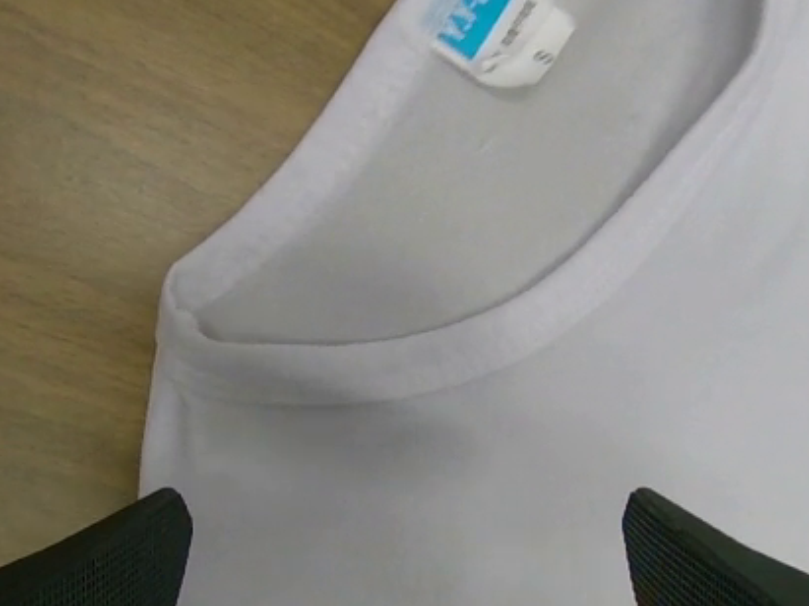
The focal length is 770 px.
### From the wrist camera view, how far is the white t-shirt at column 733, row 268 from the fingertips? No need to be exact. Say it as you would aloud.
twelve centimetres

